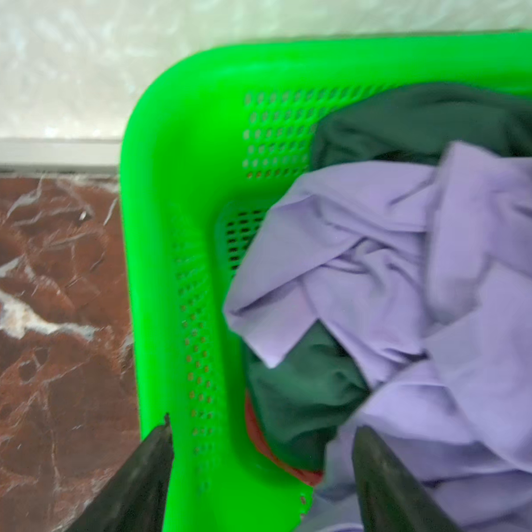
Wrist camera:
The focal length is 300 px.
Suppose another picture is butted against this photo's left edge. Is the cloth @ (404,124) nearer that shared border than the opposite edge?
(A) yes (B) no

B

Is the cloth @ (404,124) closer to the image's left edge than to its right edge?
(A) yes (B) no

B

